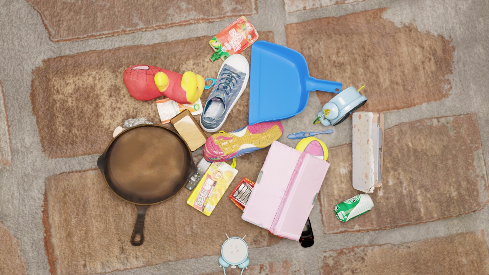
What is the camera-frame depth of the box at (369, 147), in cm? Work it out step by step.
Edge pixels: (367, 112), (367, 193)
Actual size parallel to the image plane ≈ 22.4 cm
Size in pixels = 193 - 112 = 81 px
Focal length ≈ 350 px
Distance = focal length · actual size / size in pixels = 350 · 22.4 / 81 = 96.8 cm
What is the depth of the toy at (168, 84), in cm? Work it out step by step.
Edge pixels: (123, 81), (204, 86)
Actual size parallel to the image plane ≈ 21.7 cm
Size in pixels = √((204 - 123)² + (86 - 81)²) = 81 px
Distance = focal length · actual size / size in pixels = 350 · 21.7 / 81 = 93.8 cm
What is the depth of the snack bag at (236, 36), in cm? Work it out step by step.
Edge pixels: (209, 59), (253, 26)
Actual size parallel to the image plane ≈ 15.7 cm
Size in pixels = √((253 - 209)² + (59 - 26)²) = 55 px
Distance = focal length · actual size / size in pixels = 350 · 15.7 / 55 = 99.9 cm
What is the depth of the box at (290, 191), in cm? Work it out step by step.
Edge pixels: (304, 152), (271, 232)
Actual size parallel to the image plane ≈ 23.0 cm
Size in pixels = √((304 - 271)² + (232 - 152)²) = 87 px
Distance = focal length · actual size / size in pixels = 350 · 23.0 / 87 = 92.5 cm
